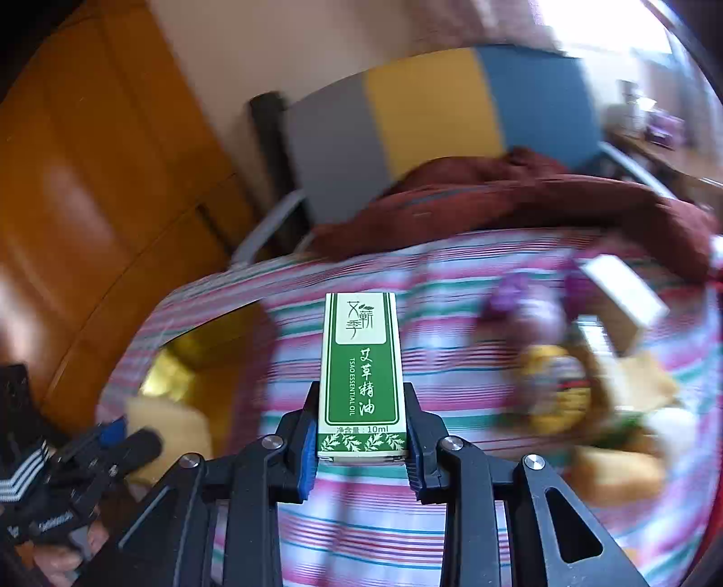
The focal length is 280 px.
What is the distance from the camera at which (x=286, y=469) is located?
70mm

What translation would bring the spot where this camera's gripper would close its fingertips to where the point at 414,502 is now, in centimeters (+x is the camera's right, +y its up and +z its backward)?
(4.2, -11.2, -5.3)

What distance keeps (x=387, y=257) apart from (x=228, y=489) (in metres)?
0.394

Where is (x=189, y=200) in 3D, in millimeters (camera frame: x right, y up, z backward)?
(-782, 531, -1017)

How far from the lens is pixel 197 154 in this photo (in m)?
1.022

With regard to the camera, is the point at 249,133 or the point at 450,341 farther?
the point at 249,133

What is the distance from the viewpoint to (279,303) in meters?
0.450

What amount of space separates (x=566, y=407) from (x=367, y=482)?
0.172 meters

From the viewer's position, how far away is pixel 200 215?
1.084m

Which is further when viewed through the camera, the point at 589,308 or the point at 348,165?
the point at 348,165

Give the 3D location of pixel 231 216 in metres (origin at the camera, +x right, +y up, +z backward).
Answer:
(-0.663, 0.516, -1.256)

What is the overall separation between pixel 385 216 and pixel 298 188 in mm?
773

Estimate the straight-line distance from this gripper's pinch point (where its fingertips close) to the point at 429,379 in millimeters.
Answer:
144

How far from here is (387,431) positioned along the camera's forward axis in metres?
0.091

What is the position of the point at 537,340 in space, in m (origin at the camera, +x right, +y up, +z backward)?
(0.160, -0.022, -0.214)

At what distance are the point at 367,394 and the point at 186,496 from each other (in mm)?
71

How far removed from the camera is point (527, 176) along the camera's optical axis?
397 millimetres

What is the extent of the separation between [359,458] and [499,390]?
0.188m

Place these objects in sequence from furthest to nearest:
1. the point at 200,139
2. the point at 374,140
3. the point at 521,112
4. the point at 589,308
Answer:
the point at 200,139 > the point at 374,140 > the point at 521,112 > the point at 589,308

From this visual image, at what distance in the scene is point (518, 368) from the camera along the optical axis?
233 millimetres

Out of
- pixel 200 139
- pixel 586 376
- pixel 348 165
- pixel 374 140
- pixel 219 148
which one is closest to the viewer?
pixel 586 376

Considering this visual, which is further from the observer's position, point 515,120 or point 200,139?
point 200,139

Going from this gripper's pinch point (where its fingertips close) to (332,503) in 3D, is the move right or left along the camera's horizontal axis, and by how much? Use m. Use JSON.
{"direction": "left", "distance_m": 0.026}

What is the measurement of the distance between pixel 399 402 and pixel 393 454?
19 millimetres

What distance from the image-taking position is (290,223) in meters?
1.121

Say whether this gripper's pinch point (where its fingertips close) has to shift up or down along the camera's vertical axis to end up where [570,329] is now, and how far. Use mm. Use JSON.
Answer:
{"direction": "up", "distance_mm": 24}

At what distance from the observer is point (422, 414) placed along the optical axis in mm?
95
